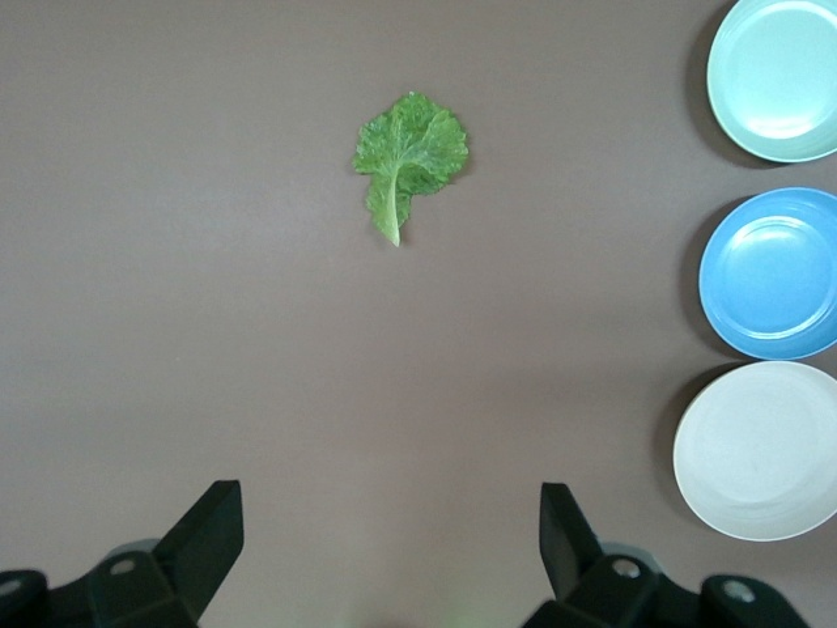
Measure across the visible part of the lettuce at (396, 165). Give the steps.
True span ~ 13.9 cm
Edges: (366, 203), (444, 107)
Span in the image = sqrt((444 - 366)**2 + (203 - 107)**2) = 124 px
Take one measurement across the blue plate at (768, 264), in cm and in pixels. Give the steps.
True span ~ 19.4 cm
Edges: (767, 192), (767, 359)
Span in the image = 359 - 192 = 167 px
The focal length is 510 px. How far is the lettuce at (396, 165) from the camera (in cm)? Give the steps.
Distance from the camera = focal length * true span / span in the image = 510 * 13.9 / 124 = 57.2 cm
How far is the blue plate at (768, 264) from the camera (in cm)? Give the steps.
Distance from the camera = focal length * true span / span in the image = 510 * 19.4 / 167 = 59.2 cm
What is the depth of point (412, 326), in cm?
61.9
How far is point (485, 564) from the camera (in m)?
0.656
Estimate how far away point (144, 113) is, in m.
0.593
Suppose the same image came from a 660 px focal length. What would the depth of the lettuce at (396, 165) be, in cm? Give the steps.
Distance from the camera = focal length * true span / span in the image = 660 * 13.9 / 124 = 74.0 cm
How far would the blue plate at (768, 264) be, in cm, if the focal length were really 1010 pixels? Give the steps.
Distance from the camera = focal length * true span / span in the image = 1010 * 19.4 / 167 = 117.3 cm
